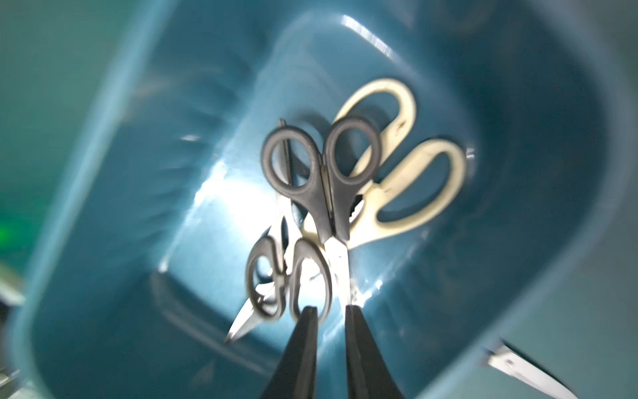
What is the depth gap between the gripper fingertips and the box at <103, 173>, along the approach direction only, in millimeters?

That'd be 20 mm.

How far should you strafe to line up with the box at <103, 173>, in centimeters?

Close to 8.7 cm to the left.

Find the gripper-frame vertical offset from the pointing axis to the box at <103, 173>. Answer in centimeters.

It's 5.6 cm up in the gripper's frame.

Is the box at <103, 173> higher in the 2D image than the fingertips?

Yes.

